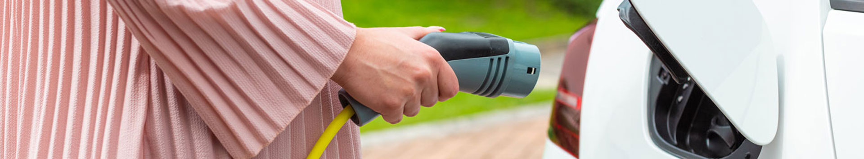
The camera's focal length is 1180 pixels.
Is the grey connector body more than 1 in in width? Answer yes or no.
Answer:
Yes.
What would the grey connector body measure tip to tip (inches)? No need to be exact. Number only.
Answer:
8
